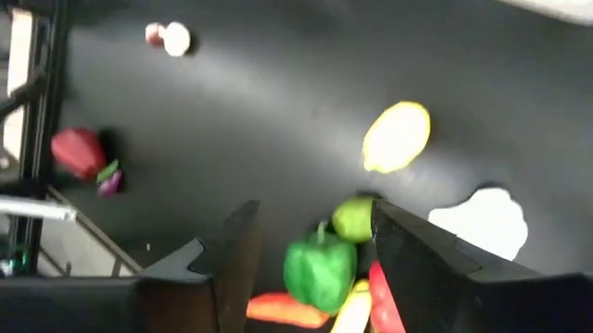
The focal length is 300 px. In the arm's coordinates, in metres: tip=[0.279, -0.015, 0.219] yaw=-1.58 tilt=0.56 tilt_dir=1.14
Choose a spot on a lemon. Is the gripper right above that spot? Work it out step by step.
Lemon: pixel (397, 137)
Spot straight below the gripper: (410, 161)
Gap right in the picture: about -0.012 m
Gap up in the picture: about 0.022 m
Picture right, in the arm's axes = (cos(yaw), sin(yaw)) = (cos(-1.58), sin(-1.58)) = (-0.009, -1.000)
Picture up, in the arm's axes = (-sin(yaw), cos(yaw)) = (1.000, -0.009)
Move = gap right * picture right + gap up * picture up = -0.012 * (-0.009, -1.000) + 0.022 * (1.000, -0.009) = (0.022, 0.012) m
New position = tip + move = (0.279, -0.015) + (0.022, 0.012) = (0.301, -0.003) m
Distance to move = sqrt(0.022^2 + 0.012^2) = 0.025 m
Lined up (within 0.02 m)? 0.025 >= 0.02, so no
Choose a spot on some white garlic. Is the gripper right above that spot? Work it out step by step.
White garlic: pixel (482, 222)
Spot straight below the gripper: (410, 161)
Gap right in the picture: about 0.059 m
Gap up in the picture: about -0.045 m
Picture right, in the arm's axes = (cos(yaw), sin(yaw)) = (cos(-1.58), sin(-1.58)) = (-0.009, -1.000)
Picture up, in the arm's axes = (-sin(yaw), cos(yaw)) = (1.000, -0.009)
Move = gap right * picture right + gap up * picture up = 0.059 * (-0.009, -1.000) + (-0.045) * (1.000, -0.009) = (-0.046, -0.059) m
New position = tip + move = (0.279, -0.015) + (-0.046, -0.059) = (0.233, -0.074) m
Distance to move = sqrt((-0.046)^2 + (-0.059)^2) = 0.075 m
Lined up (within 0.02 m)? 0.075 >= 0.02, so no
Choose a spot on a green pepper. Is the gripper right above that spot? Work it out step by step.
Green pepper: pixel (320, 268)
Spot straight below the gripper: (410, 161)
Gap right in the picture: about -0.073 m
Gap up in the picture: about -0.107 m
Picture right, in the arm's axes = (cos(yaw), sin(yaw)) = (cos(-1.58), sin(-1.58)) = (-0.009, -1.000)
Picture up, in the arm's axes = (-sin(yaw), cos(yaw)) = (1.000, -0.009)
Move = gap right * picture right + gap up * picture up = -0.073 * (-0.009, -1.000) + (-0.107) * (1.000, -0.009) = (-0.106, 0.074) m
New position = tip + move = (0.279, -0.015) + (-0.106, 0.074) = (0.173, 0.059) m
Distance to move = sqrt((-0.106)^2 + 0.074^2) = 0.129 m
Lined up (within 0.02 m)? 0.129 >= 0.02, so no
